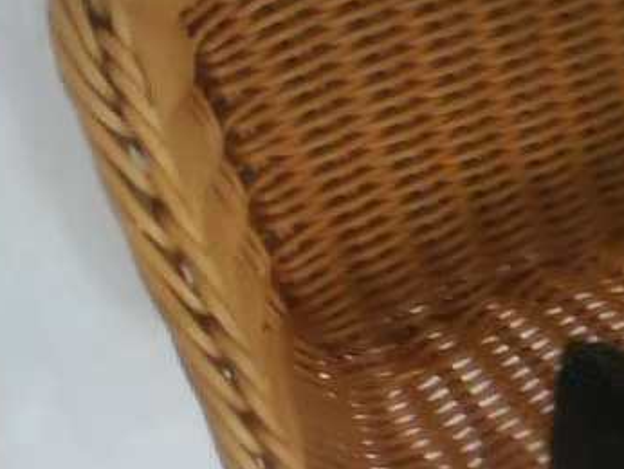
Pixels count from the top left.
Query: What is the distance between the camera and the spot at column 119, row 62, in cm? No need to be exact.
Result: 17 centimeters
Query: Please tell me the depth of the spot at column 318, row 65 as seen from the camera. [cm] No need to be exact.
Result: 26 centimeters
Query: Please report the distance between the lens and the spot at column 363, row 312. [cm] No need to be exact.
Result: 28 centimeters
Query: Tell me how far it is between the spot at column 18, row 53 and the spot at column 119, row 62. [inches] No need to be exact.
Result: 4 inches
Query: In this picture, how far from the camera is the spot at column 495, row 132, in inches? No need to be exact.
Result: 11 inches
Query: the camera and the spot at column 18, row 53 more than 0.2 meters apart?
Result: Yes
